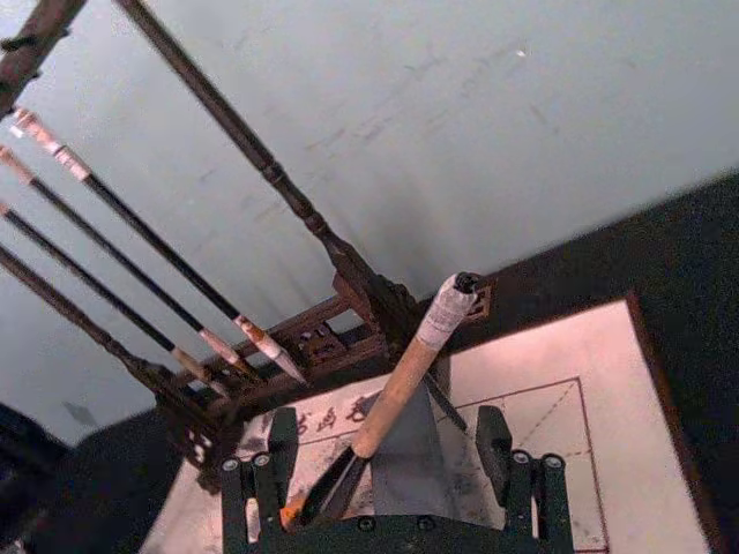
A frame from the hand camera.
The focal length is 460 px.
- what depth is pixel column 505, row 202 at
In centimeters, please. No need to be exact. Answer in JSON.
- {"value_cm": 38}
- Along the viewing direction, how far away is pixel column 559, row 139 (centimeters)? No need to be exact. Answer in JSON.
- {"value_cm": 34}
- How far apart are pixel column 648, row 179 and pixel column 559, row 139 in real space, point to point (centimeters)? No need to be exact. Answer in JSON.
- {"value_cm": 8}
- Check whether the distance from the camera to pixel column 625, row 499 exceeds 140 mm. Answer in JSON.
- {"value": true}
